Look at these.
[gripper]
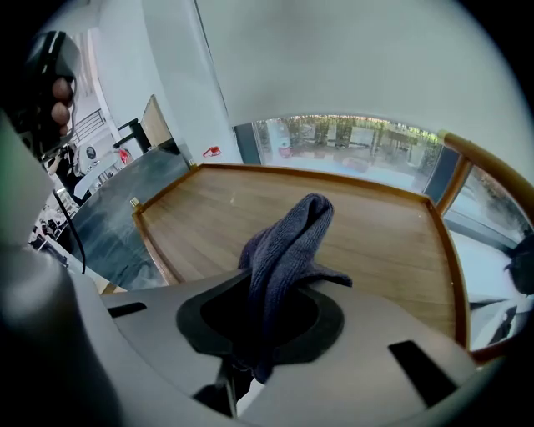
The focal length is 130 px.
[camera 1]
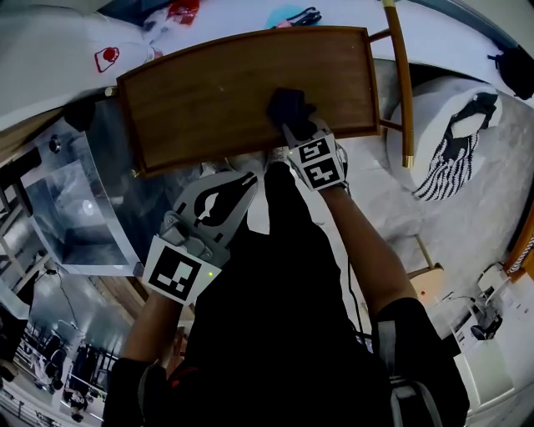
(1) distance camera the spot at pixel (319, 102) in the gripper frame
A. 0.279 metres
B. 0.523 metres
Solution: A
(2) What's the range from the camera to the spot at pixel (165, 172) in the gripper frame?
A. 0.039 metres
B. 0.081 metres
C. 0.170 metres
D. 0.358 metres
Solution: D
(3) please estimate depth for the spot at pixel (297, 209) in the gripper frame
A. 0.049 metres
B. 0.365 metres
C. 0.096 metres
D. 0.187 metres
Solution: C
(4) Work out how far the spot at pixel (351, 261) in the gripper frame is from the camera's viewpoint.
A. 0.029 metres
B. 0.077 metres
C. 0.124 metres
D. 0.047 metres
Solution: C
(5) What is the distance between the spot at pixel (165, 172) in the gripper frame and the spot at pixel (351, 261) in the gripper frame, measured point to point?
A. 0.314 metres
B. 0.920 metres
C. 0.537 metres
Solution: C
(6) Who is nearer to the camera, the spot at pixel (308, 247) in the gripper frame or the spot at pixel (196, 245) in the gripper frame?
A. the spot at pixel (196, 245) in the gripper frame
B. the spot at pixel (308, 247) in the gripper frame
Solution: B
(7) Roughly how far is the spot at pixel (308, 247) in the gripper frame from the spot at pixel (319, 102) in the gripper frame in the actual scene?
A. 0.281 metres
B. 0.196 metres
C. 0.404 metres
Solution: C
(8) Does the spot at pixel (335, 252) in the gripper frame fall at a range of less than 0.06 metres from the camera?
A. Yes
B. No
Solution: B
